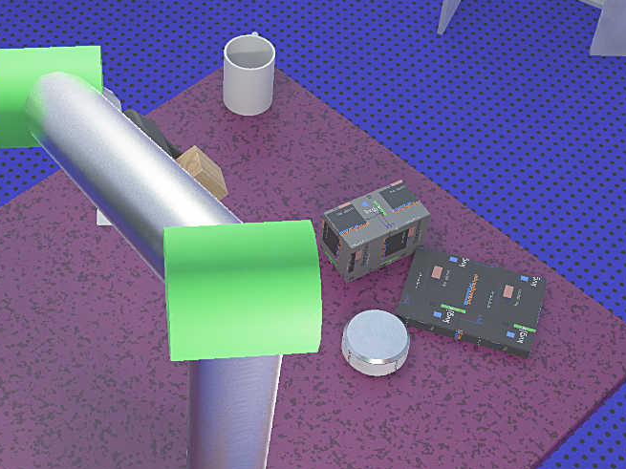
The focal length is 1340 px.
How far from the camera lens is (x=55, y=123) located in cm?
115.0

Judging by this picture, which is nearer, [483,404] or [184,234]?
[184,234]

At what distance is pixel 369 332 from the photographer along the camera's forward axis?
1698 millimetres

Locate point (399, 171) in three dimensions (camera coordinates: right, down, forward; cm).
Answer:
(12.5, -9.1, 192.7)

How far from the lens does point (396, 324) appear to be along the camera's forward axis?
1.710 m

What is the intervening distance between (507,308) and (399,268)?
15.5 cm

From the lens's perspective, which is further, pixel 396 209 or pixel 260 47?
pixel 260 47

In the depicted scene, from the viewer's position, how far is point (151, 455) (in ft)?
5.262

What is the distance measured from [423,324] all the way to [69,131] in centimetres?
73.7

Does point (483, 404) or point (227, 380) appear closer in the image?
point (227, 380)

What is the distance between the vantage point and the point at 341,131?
197.1cm

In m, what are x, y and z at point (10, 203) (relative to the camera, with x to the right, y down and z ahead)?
(-0.416, -0.042, 1.838)

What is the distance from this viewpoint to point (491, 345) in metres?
1.733

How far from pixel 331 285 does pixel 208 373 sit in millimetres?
820

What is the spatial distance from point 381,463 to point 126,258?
0.448 m

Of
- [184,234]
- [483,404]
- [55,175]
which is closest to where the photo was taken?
[184,234]

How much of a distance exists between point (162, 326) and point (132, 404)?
0.124 meters

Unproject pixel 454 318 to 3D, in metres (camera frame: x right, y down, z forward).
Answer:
(0.184, 0.109, 1.745)

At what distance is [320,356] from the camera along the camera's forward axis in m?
1.712

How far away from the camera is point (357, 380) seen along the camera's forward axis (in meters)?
1.693

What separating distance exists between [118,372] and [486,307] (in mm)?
485

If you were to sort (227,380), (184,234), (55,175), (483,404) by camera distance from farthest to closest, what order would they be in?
(55,175), (483,404), (227,380), (184,234)

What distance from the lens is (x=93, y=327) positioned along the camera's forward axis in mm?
1717
